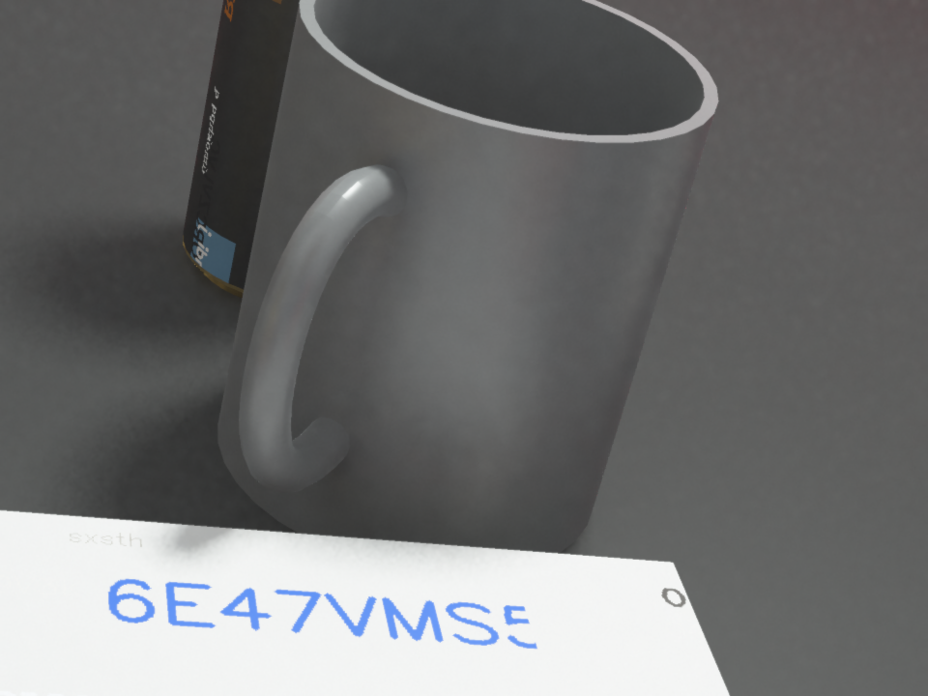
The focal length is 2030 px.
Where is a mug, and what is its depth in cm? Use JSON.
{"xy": [457, 266], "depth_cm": 39.8}
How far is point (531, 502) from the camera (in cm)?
43.3
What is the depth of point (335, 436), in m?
0.42
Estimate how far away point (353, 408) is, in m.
0.42
